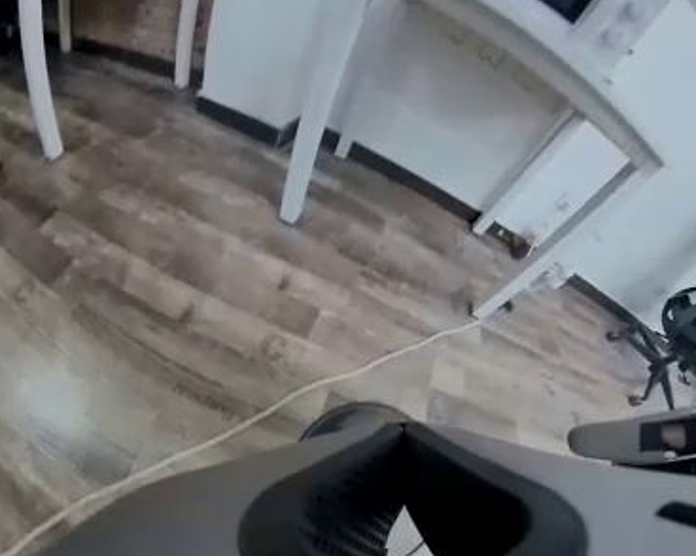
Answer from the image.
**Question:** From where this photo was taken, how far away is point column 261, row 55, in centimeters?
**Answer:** 90.5 cm

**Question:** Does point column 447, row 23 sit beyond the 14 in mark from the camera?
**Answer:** yes

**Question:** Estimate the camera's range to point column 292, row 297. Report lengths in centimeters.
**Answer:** 78.6 cm

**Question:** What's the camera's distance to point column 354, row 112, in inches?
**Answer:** 44.0 in

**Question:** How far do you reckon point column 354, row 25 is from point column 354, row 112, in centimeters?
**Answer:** 65.4 cm

